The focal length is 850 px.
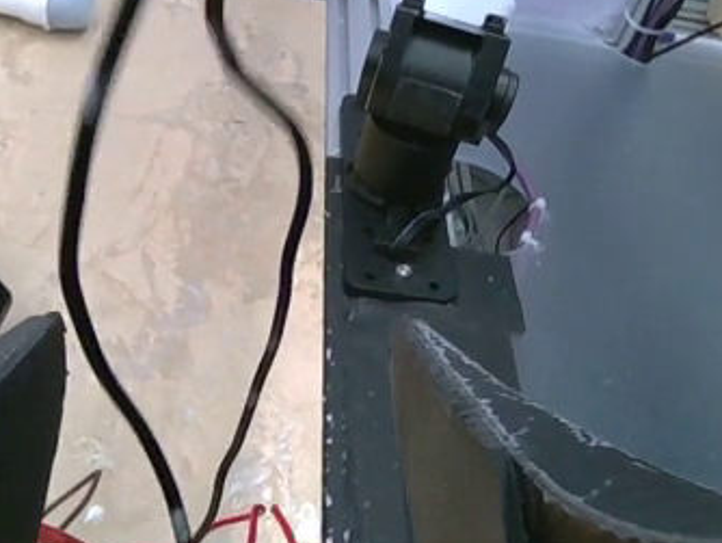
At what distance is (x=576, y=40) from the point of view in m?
0.802

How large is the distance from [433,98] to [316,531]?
0.786 ft

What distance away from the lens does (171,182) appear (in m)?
0.551

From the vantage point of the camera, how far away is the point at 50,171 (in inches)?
20.84

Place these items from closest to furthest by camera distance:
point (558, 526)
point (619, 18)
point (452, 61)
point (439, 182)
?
1. point (558, 526)
2. point (452, 61)
3. point (439, 182)
4. point (619, 18)

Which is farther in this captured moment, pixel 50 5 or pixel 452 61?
pixel 50 5

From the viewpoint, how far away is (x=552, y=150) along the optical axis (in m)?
0.669

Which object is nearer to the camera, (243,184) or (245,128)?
(243,184)

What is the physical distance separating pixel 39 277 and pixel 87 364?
0.067m

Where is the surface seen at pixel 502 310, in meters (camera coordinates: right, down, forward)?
(0.086, 0.023, 0.537)

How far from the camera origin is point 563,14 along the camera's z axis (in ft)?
2.664

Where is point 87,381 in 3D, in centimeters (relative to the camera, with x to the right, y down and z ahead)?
(-14.3, 5.8, 43.5)

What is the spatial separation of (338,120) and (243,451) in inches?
11.61

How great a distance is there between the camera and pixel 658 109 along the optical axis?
29.46 inches

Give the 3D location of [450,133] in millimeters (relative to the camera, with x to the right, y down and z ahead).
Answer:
(52, -81, 496)

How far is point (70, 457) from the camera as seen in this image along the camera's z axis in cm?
40.5

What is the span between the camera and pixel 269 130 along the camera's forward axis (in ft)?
2.012

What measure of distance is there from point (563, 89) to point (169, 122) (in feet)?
1.134

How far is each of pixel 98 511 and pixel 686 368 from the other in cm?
35.7

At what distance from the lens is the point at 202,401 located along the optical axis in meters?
0.445

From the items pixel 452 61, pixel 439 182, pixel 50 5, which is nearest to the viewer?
pixel 452 61

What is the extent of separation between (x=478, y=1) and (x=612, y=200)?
9.32 inches

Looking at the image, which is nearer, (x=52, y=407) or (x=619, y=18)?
(x=52, y=407)
